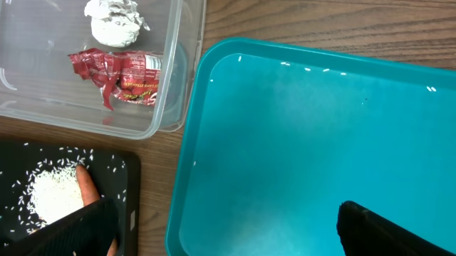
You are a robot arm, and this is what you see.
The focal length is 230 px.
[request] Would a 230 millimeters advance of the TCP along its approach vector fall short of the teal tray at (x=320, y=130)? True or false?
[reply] False
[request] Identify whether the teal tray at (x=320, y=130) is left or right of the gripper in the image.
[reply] I'd say right.
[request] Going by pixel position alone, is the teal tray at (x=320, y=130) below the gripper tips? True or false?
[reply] False.
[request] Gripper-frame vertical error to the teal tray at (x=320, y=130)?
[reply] It's 48 millimeters down.
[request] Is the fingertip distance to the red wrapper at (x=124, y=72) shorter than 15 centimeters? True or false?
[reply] False
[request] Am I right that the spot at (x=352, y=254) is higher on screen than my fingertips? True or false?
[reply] False.
